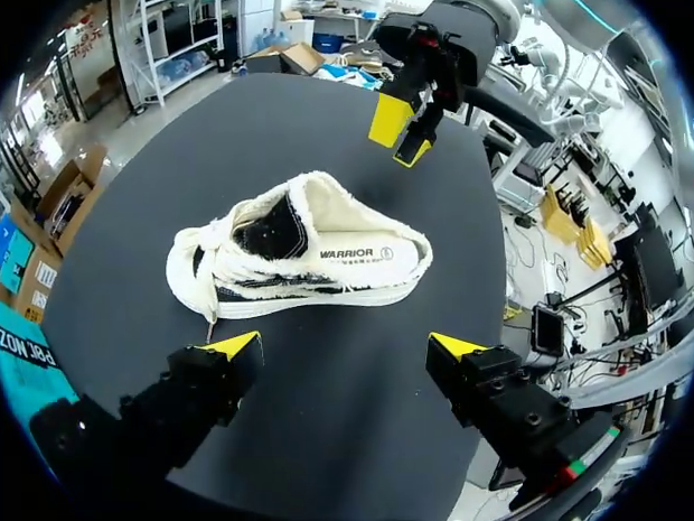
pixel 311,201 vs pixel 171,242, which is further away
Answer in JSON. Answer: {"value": "pixel 171,242"}
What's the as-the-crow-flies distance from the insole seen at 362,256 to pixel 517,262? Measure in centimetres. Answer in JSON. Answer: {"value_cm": 158.1}
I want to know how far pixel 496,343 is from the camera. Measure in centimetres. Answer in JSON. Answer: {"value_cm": 23.5}
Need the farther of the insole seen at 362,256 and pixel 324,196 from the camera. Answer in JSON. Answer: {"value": "insole seen at 362,256"}
